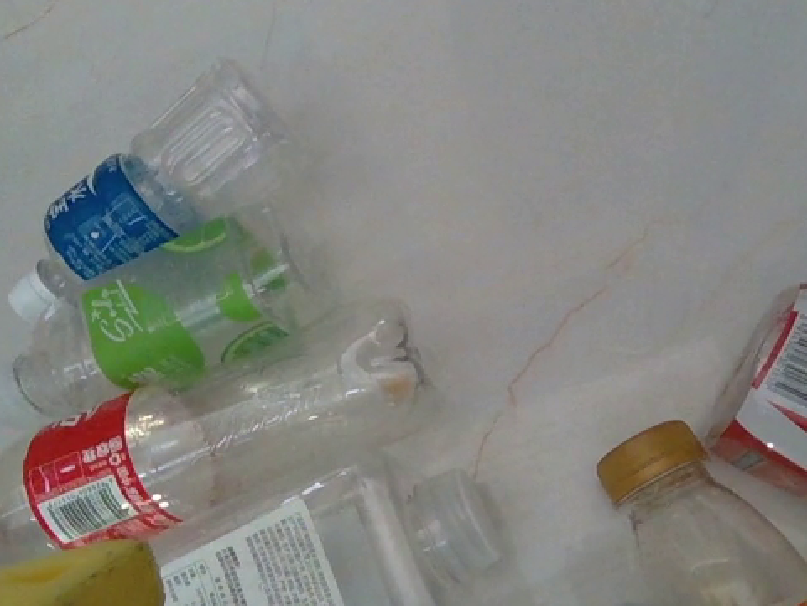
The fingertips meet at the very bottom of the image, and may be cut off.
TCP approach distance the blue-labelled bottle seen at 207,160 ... 0.233 m
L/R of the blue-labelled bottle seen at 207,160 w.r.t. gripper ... left
